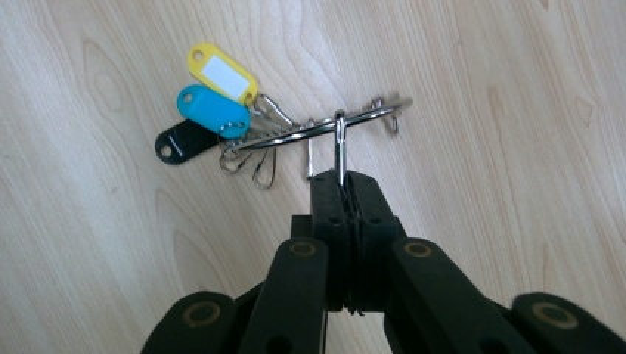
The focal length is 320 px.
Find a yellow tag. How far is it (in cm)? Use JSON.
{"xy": [223, 71], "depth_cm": 18.8}
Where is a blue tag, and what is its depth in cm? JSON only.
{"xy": [207, 109], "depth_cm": 18.4}
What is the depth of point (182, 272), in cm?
20.1
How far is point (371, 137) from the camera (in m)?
0.205
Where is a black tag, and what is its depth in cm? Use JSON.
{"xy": [185, 142], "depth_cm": 19.1}
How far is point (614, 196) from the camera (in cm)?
22.4
